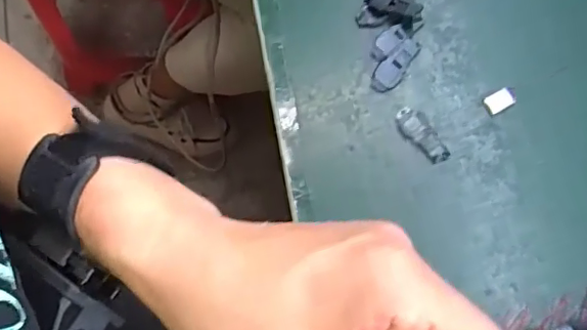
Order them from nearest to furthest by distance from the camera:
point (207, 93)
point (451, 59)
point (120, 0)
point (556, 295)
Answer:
1. point (556, 295)
2. point (451, 59)
3. point (207, 93)
4. point (120, 0)

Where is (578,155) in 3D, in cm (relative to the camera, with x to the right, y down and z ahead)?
(16.9, -0.6, 34.2)

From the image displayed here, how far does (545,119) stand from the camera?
35.1cm

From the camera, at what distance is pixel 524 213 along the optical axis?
0.338m

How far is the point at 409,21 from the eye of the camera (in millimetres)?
369

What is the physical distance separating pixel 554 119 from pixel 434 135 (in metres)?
0.073

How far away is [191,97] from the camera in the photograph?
894 millimetres

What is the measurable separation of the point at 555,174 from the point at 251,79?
1.957ft

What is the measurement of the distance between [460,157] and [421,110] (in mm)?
37

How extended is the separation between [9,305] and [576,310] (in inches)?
11.22

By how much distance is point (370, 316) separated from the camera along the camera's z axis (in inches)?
7.21

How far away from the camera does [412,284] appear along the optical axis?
0.181 meters

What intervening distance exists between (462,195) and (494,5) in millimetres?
133

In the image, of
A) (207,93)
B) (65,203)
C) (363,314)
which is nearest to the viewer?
(363,314)

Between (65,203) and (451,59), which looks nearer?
(65,203)

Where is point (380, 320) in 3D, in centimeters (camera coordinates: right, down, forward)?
(2.8, 4.9, 18.4)

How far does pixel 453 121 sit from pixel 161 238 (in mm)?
213

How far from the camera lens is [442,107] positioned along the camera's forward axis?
358mm

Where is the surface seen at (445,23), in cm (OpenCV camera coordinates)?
(9.9, -9.2, 37.5)

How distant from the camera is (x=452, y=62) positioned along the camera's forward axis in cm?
36.9

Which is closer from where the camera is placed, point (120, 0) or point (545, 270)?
point (545, 270)

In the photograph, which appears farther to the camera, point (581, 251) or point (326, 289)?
point (581, 251)

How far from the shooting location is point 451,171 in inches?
13.66
